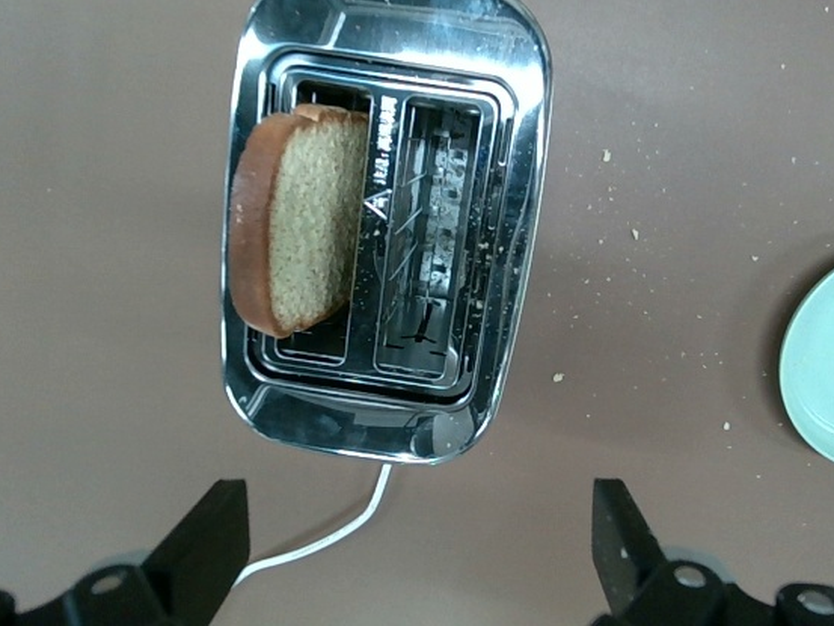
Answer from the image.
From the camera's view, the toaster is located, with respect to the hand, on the left.
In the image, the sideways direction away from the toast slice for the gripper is right.
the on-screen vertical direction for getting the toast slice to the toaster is down
